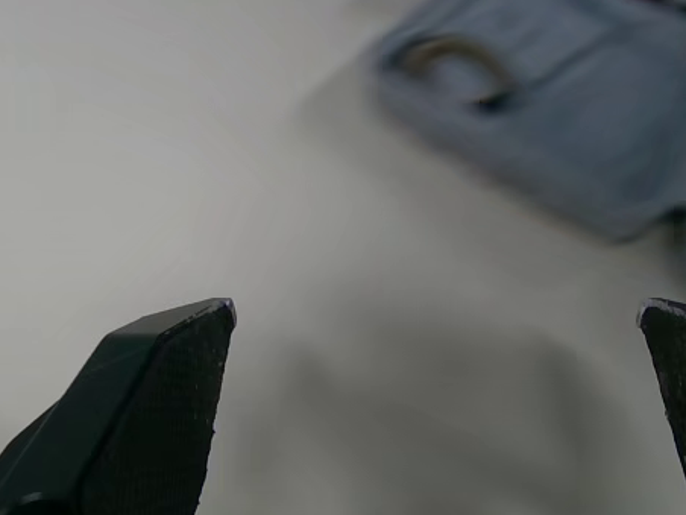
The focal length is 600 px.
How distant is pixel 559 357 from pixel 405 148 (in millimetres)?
96

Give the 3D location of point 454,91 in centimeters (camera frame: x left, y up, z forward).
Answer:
(-4.2, 6.1, 22.1)

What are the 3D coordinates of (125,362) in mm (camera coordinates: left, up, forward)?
(25, -12, 72)

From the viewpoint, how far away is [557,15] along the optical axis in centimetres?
25.6

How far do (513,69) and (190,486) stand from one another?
20.3 centimetres

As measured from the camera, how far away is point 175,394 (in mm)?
78

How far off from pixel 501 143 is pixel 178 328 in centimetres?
14.5

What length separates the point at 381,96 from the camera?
0.216 m

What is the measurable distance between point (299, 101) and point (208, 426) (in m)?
0.165

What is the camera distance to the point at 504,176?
20.3cm

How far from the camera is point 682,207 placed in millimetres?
190

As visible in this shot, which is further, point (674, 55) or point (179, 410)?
point (674, 55)

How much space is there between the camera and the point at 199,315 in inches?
3.55

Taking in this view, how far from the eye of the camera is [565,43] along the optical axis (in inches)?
9.61

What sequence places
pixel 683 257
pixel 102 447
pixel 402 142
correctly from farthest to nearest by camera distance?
pixel 402 142 > pixel 683 257 > pixel 102 447

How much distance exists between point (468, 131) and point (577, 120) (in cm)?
5.0

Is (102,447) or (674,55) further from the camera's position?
(674,55)

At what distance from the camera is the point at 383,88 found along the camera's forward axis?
21.3 cm

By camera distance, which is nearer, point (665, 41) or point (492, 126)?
point (492, 126)

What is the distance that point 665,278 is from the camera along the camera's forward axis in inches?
7.38

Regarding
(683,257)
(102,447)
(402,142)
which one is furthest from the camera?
(402,142)

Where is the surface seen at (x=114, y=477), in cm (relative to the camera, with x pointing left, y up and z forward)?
(2.3, -2.2, 6.2)
